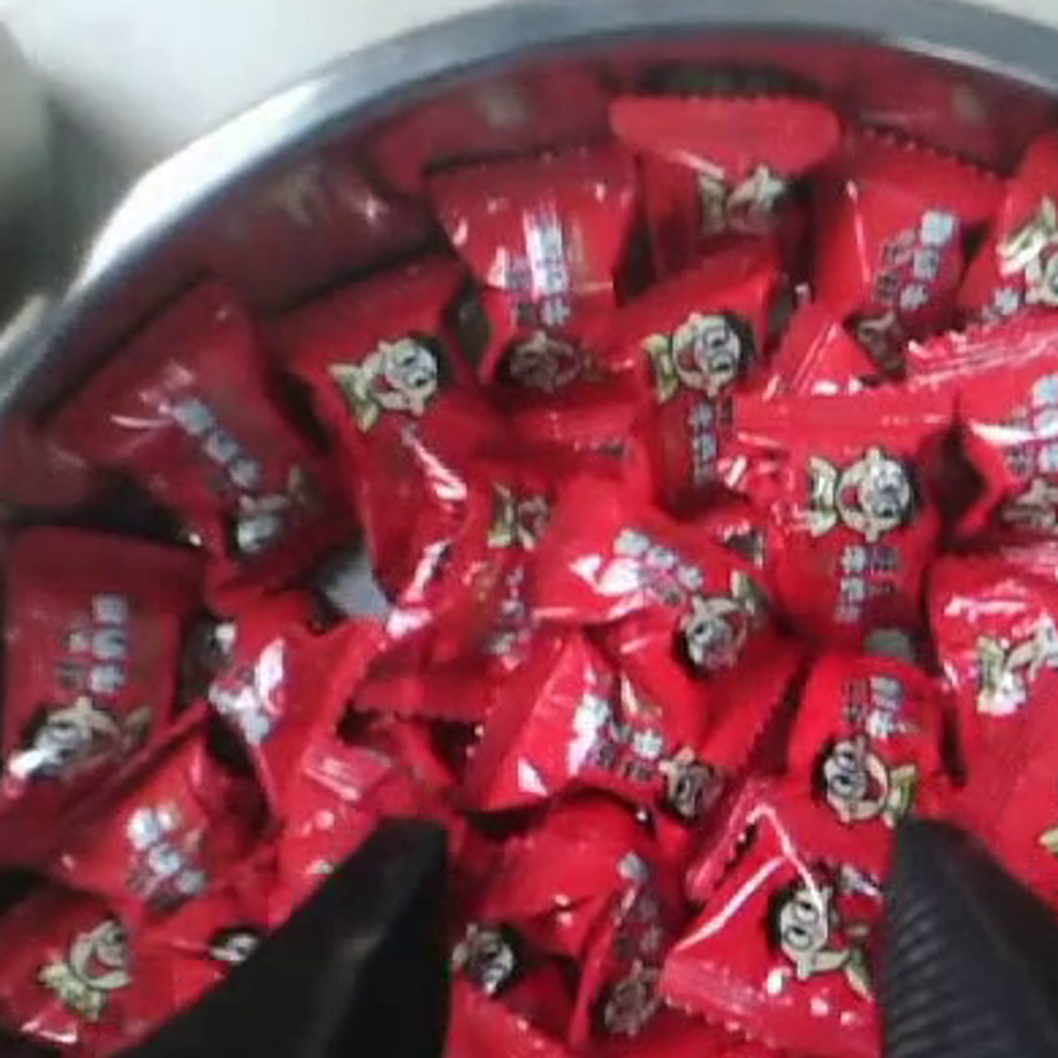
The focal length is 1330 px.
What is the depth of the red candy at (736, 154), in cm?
17.4
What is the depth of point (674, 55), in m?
0.174
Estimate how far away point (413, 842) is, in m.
0.107
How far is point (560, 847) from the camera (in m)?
0.178
